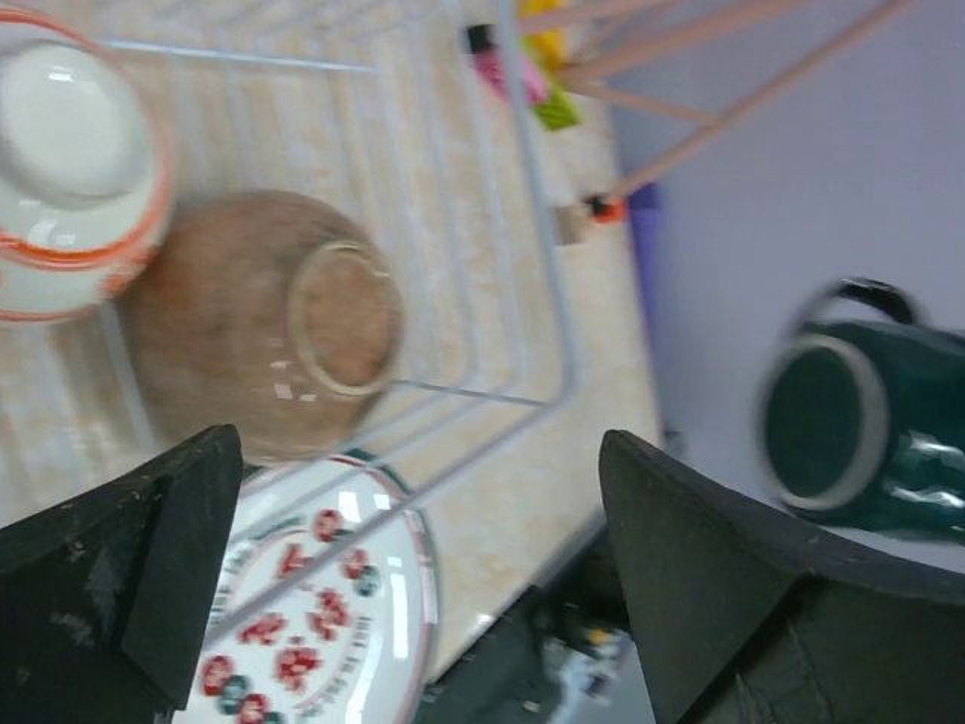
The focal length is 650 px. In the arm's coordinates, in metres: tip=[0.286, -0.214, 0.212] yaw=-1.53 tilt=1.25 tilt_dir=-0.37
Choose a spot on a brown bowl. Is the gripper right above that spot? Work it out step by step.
Brown bowl: at (264, 309)
Spot straight below the gripper: (57, 462)
Error right in the picture ≈ 0.035 m
Error up in the picture ≈ 0.058 m
Picture right, in the arm's axes = (cos(yaw), sin(yaw)) = (cos(-1.53), sin(-1.53)) = (0.041, -0.999)
Picture up, in the arm's axes = (-sin(yaw), cos(yaw)) = (0.999, 0.041)
Move = error right * picture right + error up * picture up = 0.035 * (0.041, -0.999) + 0.058 * (0.999, 0.041) = (0.059, -0.033) m
Goal = tip + move = (0.286, -0.214) + (0.059, -0.033) = (0.345, -0.247) m
Length of the move = sqrt(0.059^2 + (-0.033)^2) = 0.068 m
Lined up (within 0.02 m)? 0.068 >= 0.02, so no
